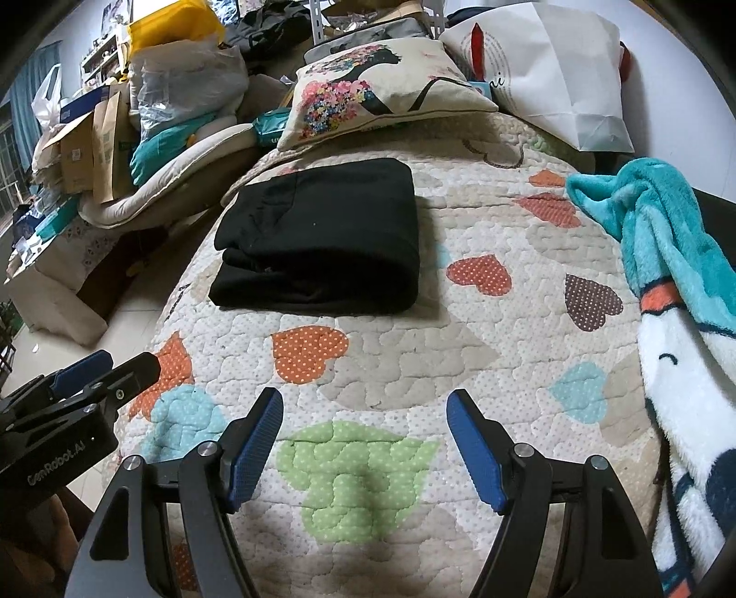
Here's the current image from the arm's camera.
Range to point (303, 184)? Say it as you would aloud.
Two hundred eighty-one millimetres
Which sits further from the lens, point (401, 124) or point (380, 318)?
Point (401, 124)
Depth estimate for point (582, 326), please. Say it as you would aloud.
Two hundred millimetres
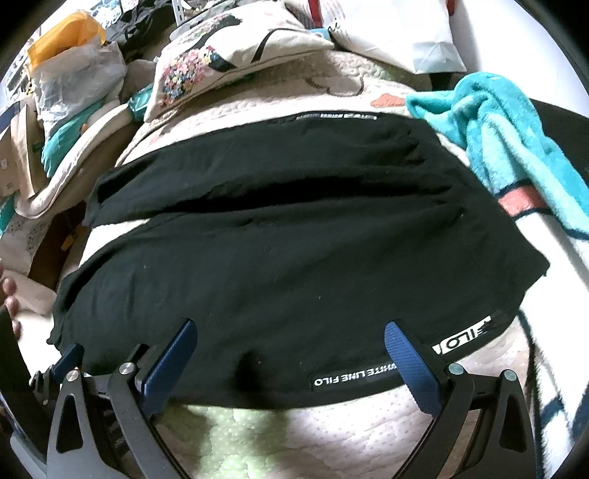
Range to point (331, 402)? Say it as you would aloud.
One hundred sixteen millimetres
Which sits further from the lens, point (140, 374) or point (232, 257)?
Point (232, 257)
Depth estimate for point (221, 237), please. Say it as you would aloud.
One hundred ninety-five millimetres
